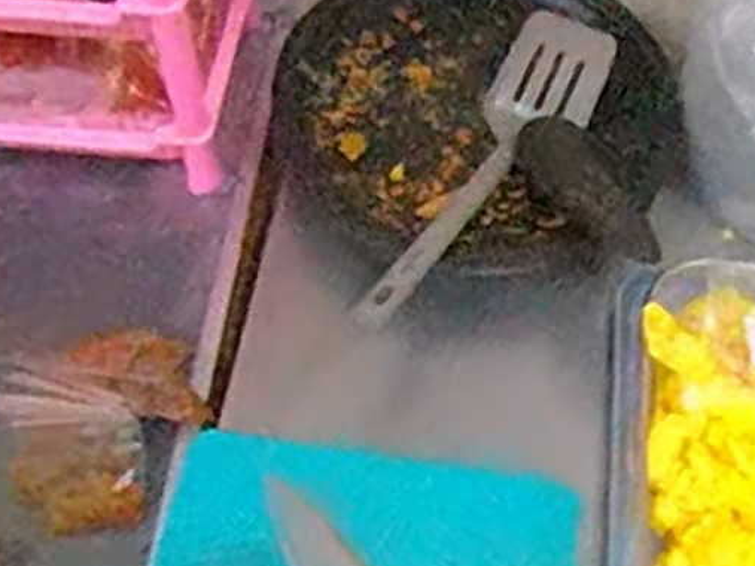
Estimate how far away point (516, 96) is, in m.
0.745
